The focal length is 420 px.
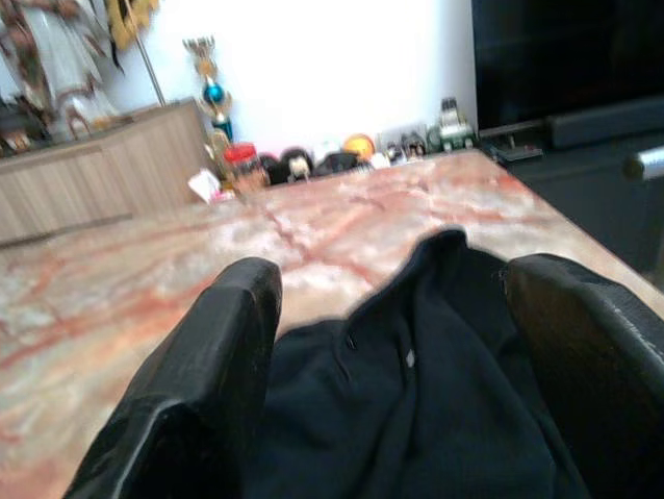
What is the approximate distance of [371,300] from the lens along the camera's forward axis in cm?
19.3

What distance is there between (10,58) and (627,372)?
140.6cm

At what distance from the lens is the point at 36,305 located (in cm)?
55.6

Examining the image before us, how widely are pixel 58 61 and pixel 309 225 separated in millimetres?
902

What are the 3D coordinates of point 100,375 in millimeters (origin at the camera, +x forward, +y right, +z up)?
(381, -210, -114)

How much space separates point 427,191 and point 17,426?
53.0cm

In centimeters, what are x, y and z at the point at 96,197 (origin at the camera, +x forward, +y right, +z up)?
(86.3, -48.6, 10.7)

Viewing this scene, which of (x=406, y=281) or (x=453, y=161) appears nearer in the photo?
(x=406, y=281)

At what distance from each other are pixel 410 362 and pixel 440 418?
0.03 m

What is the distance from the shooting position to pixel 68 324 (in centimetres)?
48.6

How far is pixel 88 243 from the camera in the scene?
757mm

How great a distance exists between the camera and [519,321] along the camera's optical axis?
0.314 feet

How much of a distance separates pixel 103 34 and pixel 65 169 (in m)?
0.57

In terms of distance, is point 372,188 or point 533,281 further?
point 372,188

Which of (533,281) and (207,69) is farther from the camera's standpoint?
(207,69)

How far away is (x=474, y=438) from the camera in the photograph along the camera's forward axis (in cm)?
16.9

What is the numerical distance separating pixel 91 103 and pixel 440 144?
100.6 centimetres

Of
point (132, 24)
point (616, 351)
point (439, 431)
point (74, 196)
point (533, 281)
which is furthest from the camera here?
point (132, 24)

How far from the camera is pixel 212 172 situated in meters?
1.30

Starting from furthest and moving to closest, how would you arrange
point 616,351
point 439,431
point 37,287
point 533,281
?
point 37,287 > point 439,431 > point 533,281 > point 616,351

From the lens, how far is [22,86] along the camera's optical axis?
1.07m

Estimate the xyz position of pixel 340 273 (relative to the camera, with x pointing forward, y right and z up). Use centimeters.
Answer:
(44.6, 1.0, -2.5)

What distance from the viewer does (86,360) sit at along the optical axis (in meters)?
0.41
